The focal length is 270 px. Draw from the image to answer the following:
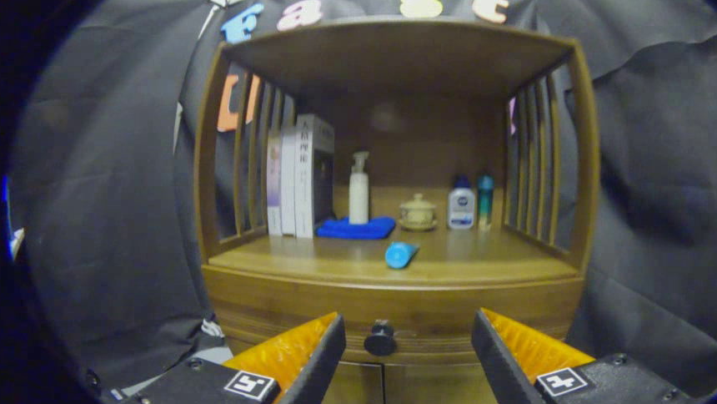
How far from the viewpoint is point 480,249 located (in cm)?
35.0

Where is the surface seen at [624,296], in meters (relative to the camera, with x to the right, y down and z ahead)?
(0.757, 0.321, 0.430)

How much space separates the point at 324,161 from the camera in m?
0.543

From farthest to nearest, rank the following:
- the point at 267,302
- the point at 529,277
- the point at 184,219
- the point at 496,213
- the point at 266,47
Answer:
the point at 184,219 → the point at 496,213 → the point at 266,47 → the point at 267,302 → the point at 529,277

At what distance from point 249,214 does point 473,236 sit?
410 millimetres

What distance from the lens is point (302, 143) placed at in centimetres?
45.6

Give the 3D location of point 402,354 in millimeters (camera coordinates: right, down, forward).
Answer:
(40, 190, 245)

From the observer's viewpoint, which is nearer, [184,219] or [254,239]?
[254,239]

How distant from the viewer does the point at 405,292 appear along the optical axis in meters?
0.242

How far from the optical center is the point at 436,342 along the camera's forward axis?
0.239m

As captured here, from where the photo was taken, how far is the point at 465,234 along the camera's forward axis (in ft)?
1.533

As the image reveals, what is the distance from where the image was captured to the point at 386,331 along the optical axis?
0.230m

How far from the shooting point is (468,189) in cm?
52.1

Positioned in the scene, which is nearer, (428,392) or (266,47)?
(428,392)

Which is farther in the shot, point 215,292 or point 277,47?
point 277,47

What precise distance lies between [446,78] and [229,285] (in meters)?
0.560

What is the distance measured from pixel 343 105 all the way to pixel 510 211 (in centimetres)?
47.5

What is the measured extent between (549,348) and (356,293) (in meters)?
0.199

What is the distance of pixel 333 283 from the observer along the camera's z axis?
0.857ft

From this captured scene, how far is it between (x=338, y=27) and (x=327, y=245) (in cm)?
38.0

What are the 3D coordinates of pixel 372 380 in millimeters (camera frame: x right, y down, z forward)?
(4, 238, 248)

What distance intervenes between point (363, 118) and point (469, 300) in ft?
1.631

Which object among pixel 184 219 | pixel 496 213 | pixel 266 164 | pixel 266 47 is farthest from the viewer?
pixel 184 219
